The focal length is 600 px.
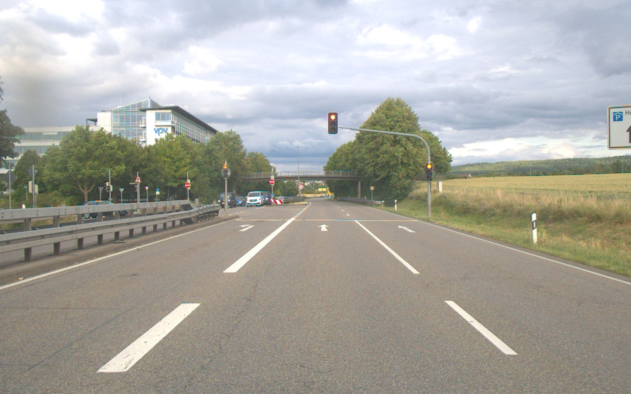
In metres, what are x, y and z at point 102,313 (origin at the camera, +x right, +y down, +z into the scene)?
(-2.67, 1.40, 7.60)

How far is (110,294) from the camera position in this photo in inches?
355

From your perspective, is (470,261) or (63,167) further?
(63,167)

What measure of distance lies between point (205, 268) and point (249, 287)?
9.56 feet

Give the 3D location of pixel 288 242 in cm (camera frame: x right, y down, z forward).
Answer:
(-82, 134, 1848)

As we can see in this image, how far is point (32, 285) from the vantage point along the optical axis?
10000 mm

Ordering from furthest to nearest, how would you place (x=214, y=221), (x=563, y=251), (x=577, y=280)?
(x=214, y=221)
(x=563, y=251)
(x=577, y=280)

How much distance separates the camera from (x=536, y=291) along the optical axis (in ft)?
30.6

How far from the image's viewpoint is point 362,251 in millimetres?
15710

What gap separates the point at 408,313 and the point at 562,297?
9.34 feet

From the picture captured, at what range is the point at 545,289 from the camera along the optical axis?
9610mm

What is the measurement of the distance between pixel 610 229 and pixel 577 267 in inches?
375

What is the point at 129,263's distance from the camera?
513 inches

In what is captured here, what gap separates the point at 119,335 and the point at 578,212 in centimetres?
2259

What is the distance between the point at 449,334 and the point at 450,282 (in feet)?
12.9

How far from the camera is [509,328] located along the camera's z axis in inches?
268

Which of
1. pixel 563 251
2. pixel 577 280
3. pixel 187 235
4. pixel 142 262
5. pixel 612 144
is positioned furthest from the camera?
pixel 187 235

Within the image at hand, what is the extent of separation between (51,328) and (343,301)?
3726 mm

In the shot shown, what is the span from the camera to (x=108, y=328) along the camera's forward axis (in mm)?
6922

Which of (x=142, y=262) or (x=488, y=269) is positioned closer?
(x=488, y=269)

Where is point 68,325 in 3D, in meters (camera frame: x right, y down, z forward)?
(-2.86, 1.42, 7.02)

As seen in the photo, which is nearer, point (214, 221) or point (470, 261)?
point (470, 261)

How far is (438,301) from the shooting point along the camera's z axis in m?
8.43
